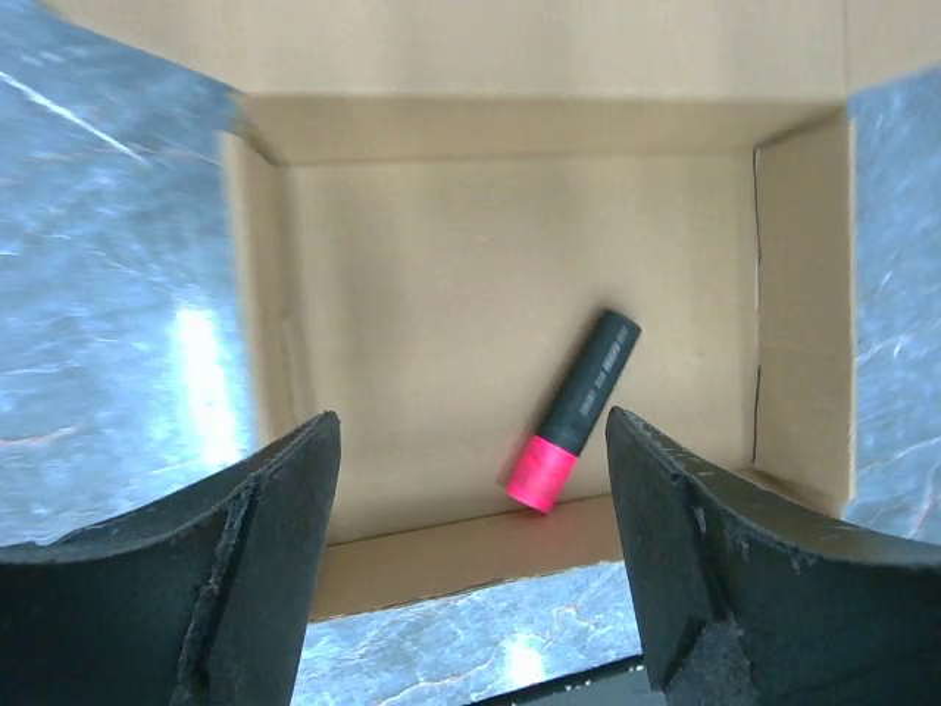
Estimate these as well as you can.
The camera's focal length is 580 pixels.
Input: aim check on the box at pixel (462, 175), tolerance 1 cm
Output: Nope
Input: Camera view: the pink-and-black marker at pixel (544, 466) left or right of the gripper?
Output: Right
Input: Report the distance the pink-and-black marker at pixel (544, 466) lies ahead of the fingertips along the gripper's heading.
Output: 5.7 cm
